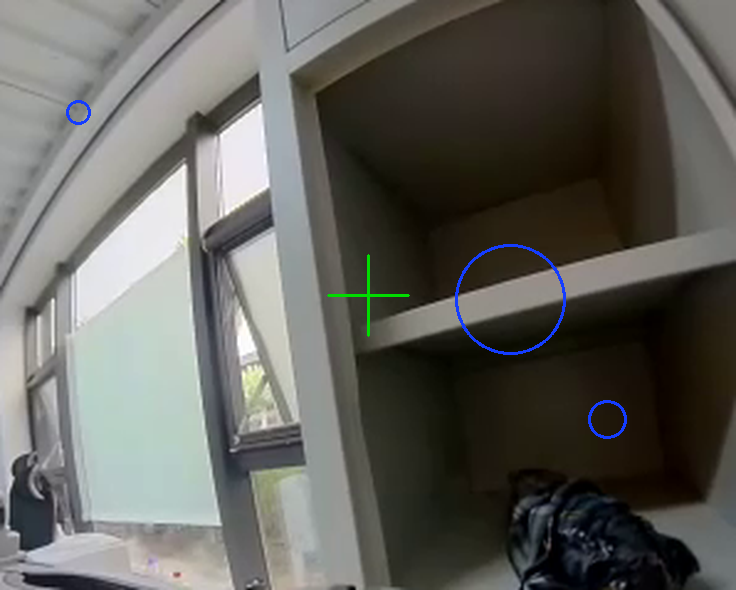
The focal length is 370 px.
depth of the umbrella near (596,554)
Around 0.15m.
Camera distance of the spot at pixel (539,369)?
Around 0.54m.
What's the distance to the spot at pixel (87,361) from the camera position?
Around 2.10m.
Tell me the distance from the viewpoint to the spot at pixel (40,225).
Around 2.08m.
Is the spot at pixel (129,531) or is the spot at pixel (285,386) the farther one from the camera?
The spot at pixel (129,531).
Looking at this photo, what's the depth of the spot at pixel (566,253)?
Around 0.57m.
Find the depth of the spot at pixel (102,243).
Around 2.26m.
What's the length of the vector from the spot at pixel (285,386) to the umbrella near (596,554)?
Around 1.21m.
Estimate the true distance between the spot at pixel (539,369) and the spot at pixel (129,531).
Around 2.30m.
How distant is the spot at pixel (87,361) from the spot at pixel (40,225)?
Around 0.99m.
